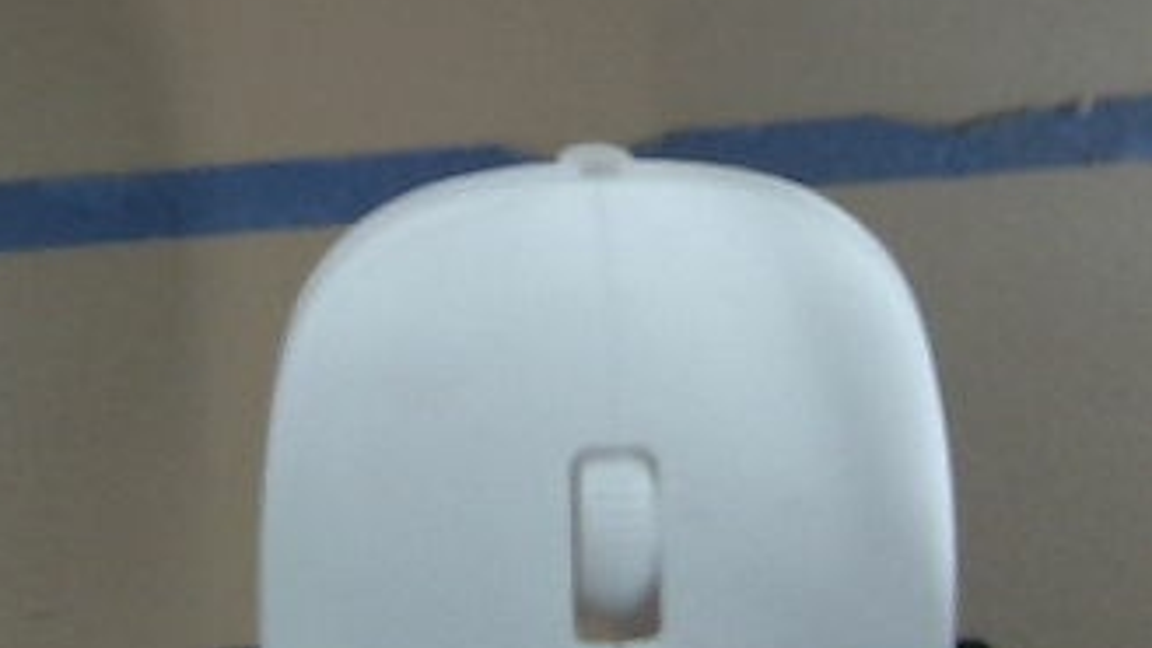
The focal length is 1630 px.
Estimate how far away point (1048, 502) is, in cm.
25.2
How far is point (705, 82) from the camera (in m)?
0.226
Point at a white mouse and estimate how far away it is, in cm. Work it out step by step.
Position in the image: (611, 527)
Opposite edges: (264, 563), (950, 563)
Apparent size = 950 - 264 = 686 px
Physical size ≈ 5.8 cm
Depth = focal length * physical size / apparent size = 1630 * 5.8 / 686 = 13.8 cm
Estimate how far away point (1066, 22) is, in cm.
23.0
